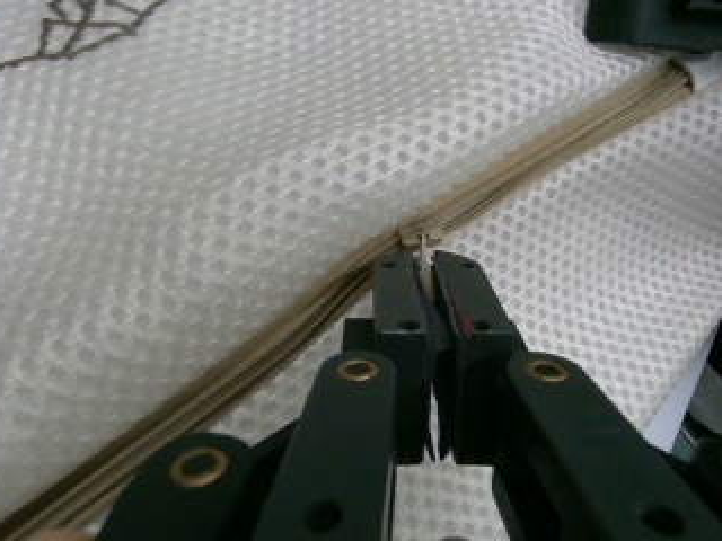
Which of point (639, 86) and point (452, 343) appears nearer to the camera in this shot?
point (452, 343)

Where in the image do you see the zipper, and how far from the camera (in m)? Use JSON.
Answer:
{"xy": [540, 154], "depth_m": 0.129}

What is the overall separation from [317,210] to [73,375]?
62 millimetres

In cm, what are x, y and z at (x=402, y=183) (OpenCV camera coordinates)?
(1.0, -2.0, 11.1)

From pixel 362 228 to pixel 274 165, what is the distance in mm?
27

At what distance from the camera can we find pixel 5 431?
96 millimetres

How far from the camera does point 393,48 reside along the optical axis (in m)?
0.132

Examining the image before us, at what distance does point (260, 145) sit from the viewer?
116 millimetres

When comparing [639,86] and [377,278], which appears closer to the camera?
[377,278]

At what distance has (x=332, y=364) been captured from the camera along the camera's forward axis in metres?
0.071

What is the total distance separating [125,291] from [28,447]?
35 mm

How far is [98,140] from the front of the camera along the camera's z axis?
120 mm

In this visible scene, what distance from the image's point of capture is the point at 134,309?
107 millimetres

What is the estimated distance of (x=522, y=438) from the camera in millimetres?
63

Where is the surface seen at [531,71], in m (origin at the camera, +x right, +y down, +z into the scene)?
(0.047, -0.055, 0.133)

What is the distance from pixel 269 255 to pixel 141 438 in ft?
0.152

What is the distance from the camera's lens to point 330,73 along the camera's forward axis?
0.422 feet

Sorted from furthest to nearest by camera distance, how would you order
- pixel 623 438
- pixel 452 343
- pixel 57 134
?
pixel 57 134 > pixel 452 343 > pixel 623 438
